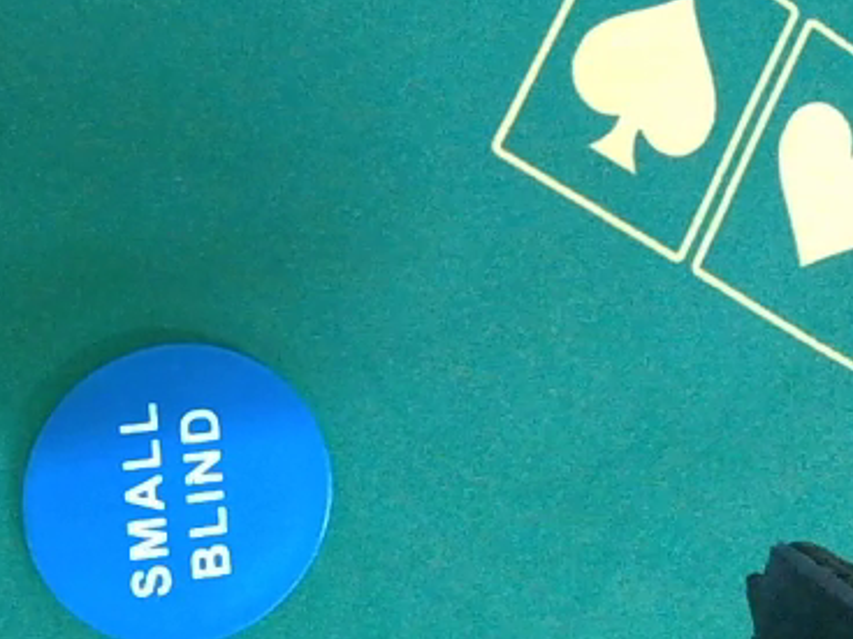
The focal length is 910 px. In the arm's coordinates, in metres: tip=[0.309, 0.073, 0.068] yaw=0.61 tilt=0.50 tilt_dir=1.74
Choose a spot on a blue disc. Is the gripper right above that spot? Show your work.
Blue disc: at (179, 471)
Where the gripper would land: (247, 493)
Error right in the picture: about -0.010 m
Error up in the picture: about 0.005 m
Picture right, in the arm's axes = (cos(yaw), sin(yaw)) = (cos(0.61), sin(0.61)) = (0.820, 0.573)
Picture up, in the arm's axes = (-sin(yaw), cos(yaw)) = (-0.573, 0.820)
Move = error right * picture right + error up * picture up = -0.010 * (0.820, 0.573) + 0.005 * (-0.573, 0.820) = (-0.011, -0.002) m
Goal = tip + move = (0.309, 0.073) + (-0.011, -0.002) = (0.298, 0.071) m
Length of the move = sqrt((-0.011)^2 + (-0.002)^2) = 0.011 m
Lined up (within 0.02 m)? 0.011 < 0.02, so yes
